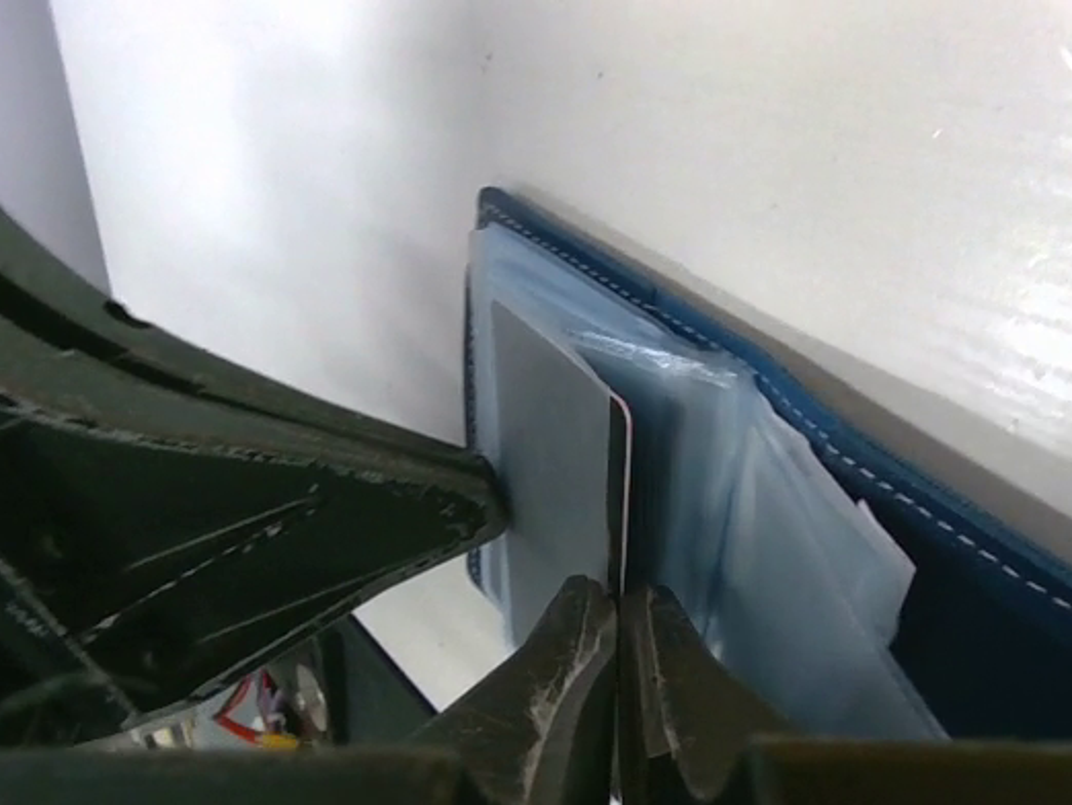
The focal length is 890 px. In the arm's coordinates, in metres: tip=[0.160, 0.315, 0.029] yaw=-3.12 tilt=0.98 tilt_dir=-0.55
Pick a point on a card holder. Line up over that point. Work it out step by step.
Card holder: pixel (1029, 658)
Spot straight below the gripper: (619, 597)
Offset right in the picture: about 0.063 m
Offset up in the picture: about 0.017 m, ignoring height (the point only appears below the landing spot because of the viewpoint)
Picture right, in the arm's axes = (cos(yaw), sin(yaw)) = (cos(-3.12), sin(-3.12)) = (-1.000, -0.022)
Picture up, in the arm's axes = (-sin(yaw), cos(yaw)) = (0.022, -1.000)
Move = offset right * picture right + offset up * picture up = 0.063 * (-1.000, -0.022) + 0.017 * (0.022, -1.000) = (-0.063, -0.018) m
Target = tip + move = (0.160, 0.315) + (-0.063, -0.018) = (0.097, 0.297) m
Distance to move = sqrt((-0.063)^2 + (-0.018)^2) = 0.066 m
Lined up already (within 0.02 m)? 0.066 >= 0.02, so no
